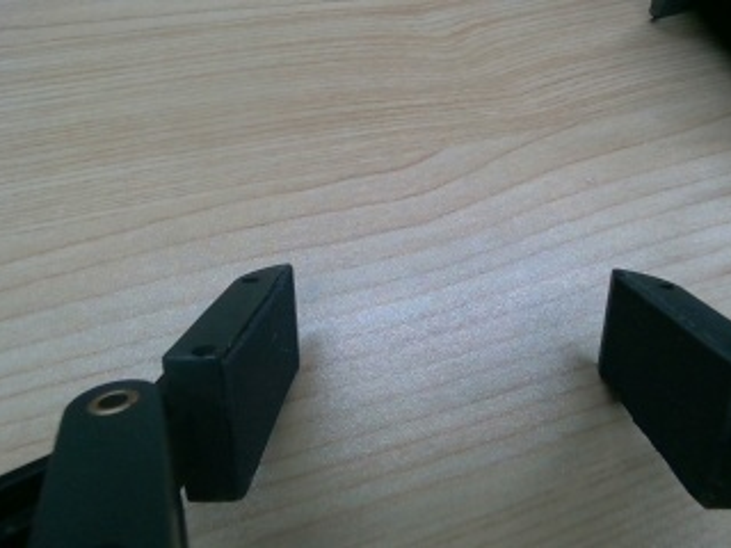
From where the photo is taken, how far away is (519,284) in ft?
0.38

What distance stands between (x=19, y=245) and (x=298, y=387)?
80 millimetres

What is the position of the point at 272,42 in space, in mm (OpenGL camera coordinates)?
(-30, 75, -163)

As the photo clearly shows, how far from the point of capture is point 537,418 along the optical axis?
102 mm

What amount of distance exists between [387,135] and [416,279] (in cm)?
4.7

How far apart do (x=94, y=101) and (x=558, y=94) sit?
0.14 meters

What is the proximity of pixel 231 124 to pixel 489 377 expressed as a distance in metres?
0.10

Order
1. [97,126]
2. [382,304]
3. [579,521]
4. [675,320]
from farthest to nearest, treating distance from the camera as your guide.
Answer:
[97,126] → [382,304] → [579,521] → [675,320]

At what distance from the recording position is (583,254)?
0.12 meters

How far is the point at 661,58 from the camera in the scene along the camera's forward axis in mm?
152

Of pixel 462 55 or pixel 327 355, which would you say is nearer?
pixel 327 355

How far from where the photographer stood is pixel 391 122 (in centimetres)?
14.3

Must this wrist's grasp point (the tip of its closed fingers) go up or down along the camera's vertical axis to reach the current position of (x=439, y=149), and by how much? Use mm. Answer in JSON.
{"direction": "up", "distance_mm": 42}

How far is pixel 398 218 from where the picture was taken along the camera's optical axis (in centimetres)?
12.8

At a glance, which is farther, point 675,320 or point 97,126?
point 97,126

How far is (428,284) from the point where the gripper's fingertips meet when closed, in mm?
8

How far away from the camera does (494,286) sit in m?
0.12

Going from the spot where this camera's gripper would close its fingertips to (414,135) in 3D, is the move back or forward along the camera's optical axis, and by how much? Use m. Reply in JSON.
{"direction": "forward", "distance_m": 0.028}

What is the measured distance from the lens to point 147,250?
0.13 metres

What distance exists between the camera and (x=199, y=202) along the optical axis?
133 mm

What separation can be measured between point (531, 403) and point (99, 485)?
0.08 m

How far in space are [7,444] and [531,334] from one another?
0.367 ft

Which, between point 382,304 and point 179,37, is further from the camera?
point 179,37

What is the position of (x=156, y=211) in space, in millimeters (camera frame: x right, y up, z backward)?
(-54, 16, -132)

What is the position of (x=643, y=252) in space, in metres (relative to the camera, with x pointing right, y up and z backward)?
(0.070, 0.005, -0.119)

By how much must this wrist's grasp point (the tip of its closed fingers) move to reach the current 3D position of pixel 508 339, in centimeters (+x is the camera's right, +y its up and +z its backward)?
(1.4, -0.7, 0.2)

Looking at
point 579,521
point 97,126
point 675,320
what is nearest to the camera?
point 675,320
